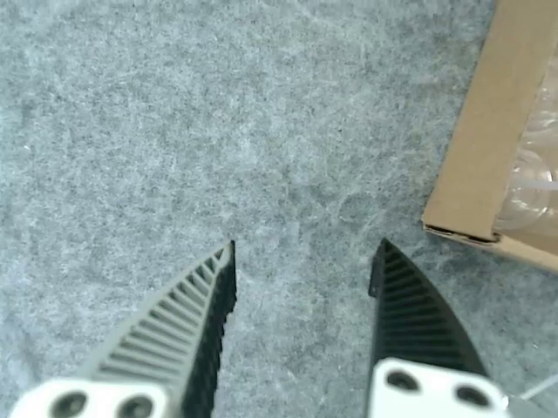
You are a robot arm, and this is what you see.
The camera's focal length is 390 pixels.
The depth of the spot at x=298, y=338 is one hundred seventy-eight millimetres.
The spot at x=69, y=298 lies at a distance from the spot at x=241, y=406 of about ninety millimetres.
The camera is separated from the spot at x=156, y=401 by sixty-eight millimetres.
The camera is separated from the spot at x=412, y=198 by one hundred seventy-three millimetres.
